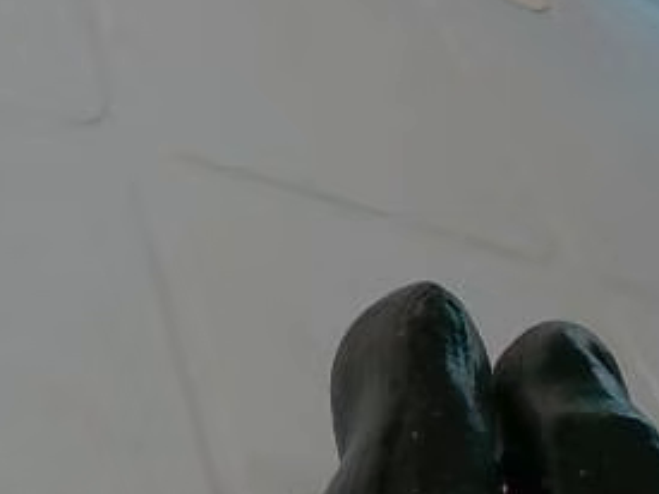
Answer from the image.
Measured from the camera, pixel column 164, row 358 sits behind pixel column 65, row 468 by 0.022 meters.
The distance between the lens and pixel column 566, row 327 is 0.099 meters.
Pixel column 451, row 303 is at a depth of 0.106 meters.
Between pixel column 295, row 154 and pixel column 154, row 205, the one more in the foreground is pixel column 154, row 205.
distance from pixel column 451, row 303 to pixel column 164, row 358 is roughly 0.060 meters
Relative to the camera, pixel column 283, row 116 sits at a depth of 0.215 meters.
